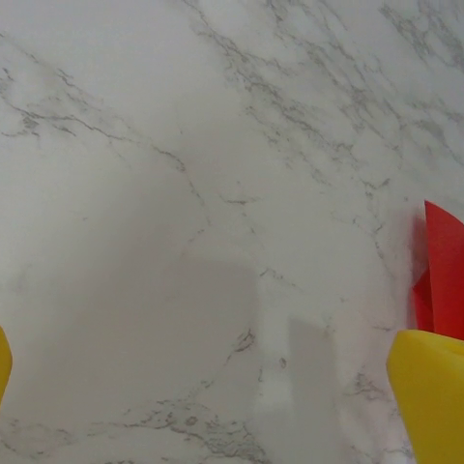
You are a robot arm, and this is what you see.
> What forward advance puts the fingertips level with the red paper at 459,295 in centimeters?
13.6
> For the red paper at 459,295, what's the left/right correction for the gripper in centimeters?
17.8 right
